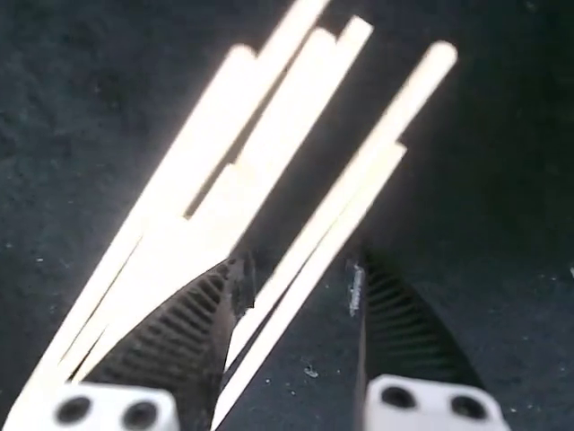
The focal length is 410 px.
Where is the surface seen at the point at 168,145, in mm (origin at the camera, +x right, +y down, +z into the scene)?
(-29, -16, 102)

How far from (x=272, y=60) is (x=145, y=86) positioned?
0.098ft

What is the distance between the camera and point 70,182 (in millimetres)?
108

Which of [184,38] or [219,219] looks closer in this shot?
[184,38]

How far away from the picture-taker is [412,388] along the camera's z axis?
0.256 ft

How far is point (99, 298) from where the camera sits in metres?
0.13

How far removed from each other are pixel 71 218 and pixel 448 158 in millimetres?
103

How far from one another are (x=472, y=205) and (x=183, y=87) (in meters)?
0.08

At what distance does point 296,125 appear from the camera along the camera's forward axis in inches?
3.92

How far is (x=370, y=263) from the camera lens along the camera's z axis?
12.0 cm

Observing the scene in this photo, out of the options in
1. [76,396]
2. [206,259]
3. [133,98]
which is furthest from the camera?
[206,259]

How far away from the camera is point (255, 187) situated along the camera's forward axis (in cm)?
10.9

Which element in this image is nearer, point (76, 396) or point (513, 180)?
point (76, 396)

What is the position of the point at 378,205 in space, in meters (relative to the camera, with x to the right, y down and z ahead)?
(0.027, -0.001, 0.112)

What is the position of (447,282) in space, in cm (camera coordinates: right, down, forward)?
(5.1, 2.2, 12.5)

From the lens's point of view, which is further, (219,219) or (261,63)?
(219,219)

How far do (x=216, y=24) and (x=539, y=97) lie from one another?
76 millimetres

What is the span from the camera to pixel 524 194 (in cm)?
11.0

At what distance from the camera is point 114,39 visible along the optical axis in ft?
0.29

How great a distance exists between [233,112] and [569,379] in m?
0.15

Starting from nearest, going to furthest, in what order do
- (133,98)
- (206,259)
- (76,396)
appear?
(76,396)
(133,98)
(206,259)

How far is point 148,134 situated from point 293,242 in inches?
1.94

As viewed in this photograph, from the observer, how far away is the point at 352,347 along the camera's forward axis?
138mm
